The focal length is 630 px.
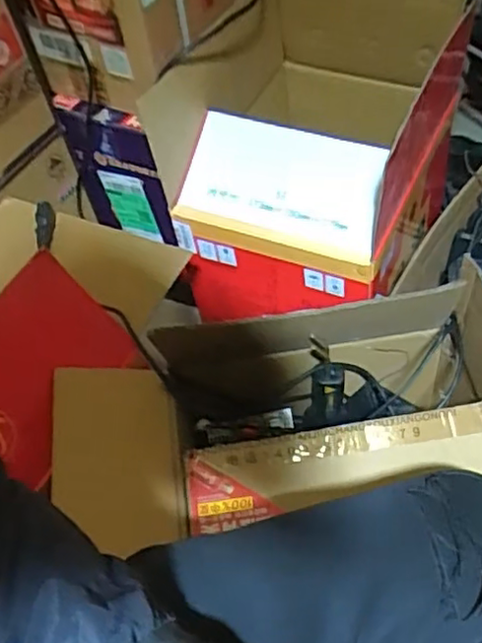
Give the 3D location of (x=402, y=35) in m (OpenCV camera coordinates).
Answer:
(0.228, -0.379, 0.943)

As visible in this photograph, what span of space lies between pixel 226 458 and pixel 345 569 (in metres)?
0.23

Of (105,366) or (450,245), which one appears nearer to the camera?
(105,366)

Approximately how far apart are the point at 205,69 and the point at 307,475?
0.54 metres

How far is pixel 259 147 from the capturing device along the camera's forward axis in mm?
905

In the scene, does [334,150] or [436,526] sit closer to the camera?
[436,526]

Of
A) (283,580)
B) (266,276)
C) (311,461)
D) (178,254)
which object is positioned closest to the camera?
(283,580)

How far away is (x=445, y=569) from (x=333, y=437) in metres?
0.22

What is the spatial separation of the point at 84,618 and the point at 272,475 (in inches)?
13.05

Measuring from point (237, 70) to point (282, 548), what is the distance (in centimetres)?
72.4

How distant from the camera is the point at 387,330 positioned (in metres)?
0.69

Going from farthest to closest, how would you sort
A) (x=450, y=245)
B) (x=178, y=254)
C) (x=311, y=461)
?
(x=450, y=245) > (x=178, y=254) > (x=311, y=461)

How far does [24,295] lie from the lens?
0.69m

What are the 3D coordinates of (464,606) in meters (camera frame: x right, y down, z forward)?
(0.153, 0.194, 0.390)

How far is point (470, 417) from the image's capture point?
1.938ft

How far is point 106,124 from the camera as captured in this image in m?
0.94

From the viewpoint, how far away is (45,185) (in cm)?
99.1

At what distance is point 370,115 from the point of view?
1.09m

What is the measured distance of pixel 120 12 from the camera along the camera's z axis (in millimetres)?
842

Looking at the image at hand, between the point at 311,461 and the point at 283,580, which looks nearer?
the point at 283,580

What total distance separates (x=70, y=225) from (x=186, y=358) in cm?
26.3

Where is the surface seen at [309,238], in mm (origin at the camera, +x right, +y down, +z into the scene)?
(90, -96, 821)

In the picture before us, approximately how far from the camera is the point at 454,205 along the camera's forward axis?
3.181 feet
